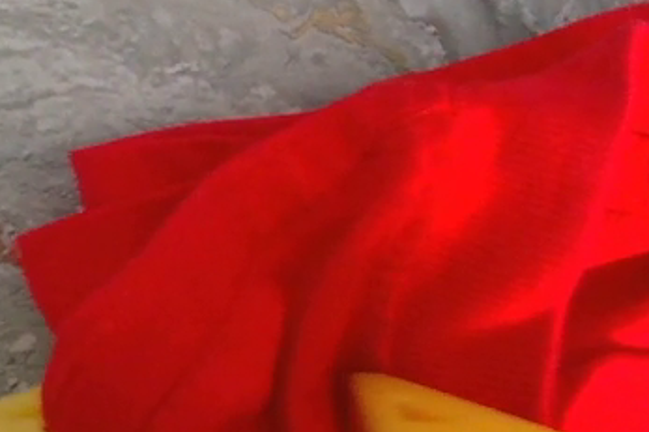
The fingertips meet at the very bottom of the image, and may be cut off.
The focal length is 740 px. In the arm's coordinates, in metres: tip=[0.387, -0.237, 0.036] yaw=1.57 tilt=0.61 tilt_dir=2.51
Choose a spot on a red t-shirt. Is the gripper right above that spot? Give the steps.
Red t-shirt: pixel (453, 232)
Where the gripper would land: (229, 415)
Error right in the image: about 0.024 m
Error up in the image: about 0.024 m
Image right, in the arm's axes = (cos(yaw), sin(yaw)) = (cos(1.57), sin(1.57)) = (0.001, 1.000)
Image up, in the arm's axes = (-sin(yaw), cos(yaw)) = (-1.000, 0.001)
Move = error right * image right + error up * image up = 0.024 * (0.001, 1.000) + 0.024 * (-1.000, 0.001) = (-0.024, 0.024) m
Goal = tip + move = (0.387, -0.237) + (-0.024, 0.024) = (0.363, -0.213) m
Distance to move = sqrt((-0.024)^2 + 0.024^2) = 0.034 m
Lined up (within 0.02 m)? 0.034 >= 0.02, so no
